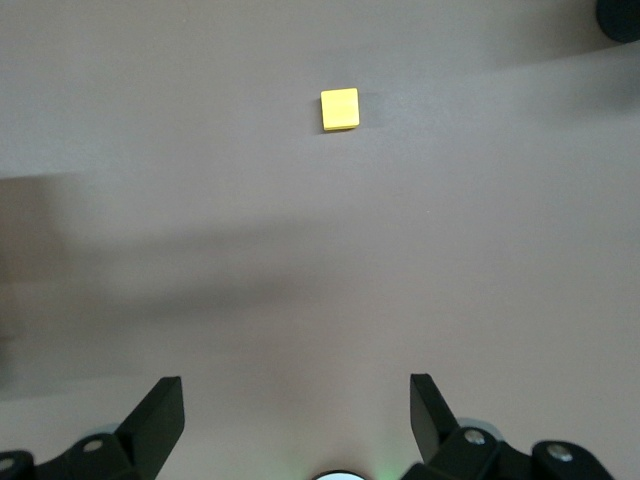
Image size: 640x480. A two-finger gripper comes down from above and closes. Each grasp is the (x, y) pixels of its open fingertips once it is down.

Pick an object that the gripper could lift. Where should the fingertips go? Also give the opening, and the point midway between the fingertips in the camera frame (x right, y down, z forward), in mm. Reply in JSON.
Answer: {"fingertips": [[315, 113], [363, 109]], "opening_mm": 68, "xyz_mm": [24, -185, 550]}

